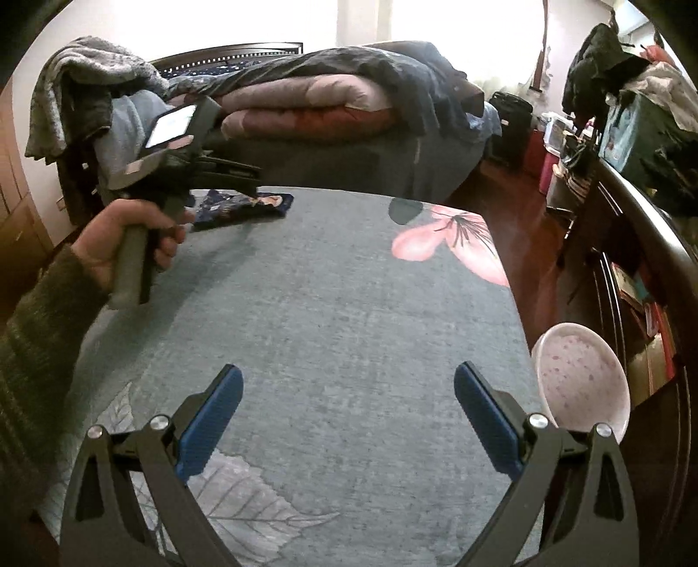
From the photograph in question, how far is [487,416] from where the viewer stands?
3.00 inches

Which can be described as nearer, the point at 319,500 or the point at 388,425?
the point at 319,500

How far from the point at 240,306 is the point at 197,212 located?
185mm

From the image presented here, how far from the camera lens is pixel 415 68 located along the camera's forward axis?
39.7cm

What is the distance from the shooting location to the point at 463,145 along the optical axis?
987mm

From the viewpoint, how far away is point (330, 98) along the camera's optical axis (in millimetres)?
462

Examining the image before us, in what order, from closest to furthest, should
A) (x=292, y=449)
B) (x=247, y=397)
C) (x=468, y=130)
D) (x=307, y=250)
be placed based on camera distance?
1. (x=292, y=449)
2. (x=247, y=397)
3. (x=307, y=250)
4. (x=468, y=130)

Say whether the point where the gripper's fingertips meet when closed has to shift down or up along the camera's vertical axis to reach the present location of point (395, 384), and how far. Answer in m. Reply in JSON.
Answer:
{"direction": "down", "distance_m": 0.029}

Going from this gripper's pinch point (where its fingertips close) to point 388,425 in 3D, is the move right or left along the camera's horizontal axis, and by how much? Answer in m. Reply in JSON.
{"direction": "right", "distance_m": 0.024}

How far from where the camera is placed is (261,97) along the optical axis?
0.56m

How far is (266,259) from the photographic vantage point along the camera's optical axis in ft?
0.87

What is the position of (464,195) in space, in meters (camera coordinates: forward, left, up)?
(1.574, -0.749, 0.621)

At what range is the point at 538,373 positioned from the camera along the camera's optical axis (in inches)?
10.17

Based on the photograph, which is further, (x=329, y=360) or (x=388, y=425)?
(x=329, y=360)

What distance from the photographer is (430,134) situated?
19.21 inches

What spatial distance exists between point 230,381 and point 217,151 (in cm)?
90.6

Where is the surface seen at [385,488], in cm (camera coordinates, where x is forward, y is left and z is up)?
(12.7, -2.1, -11.9)

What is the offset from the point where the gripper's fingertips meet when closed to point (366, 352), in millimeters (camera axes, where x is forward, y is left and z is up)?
(66, -11, -10)

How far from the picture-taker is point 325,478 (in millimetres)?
131

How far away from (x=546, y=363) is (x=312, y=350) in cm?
43.0

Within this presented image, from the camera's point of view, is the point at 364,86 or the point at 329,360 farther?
the point at 364,86

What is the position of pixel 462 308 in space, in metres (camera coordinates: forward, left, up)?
(0.227, -0.101, -0.017)

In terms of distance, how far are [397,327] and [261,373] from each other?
11.0cm

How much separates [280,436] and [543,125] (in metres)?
2.90

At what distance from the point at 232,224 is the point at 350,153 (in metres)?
0.34

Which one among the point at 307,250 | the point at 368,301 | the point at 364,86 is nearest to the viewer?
the point at 368,301

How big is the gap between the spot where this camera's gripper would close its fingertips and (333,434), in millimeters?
60
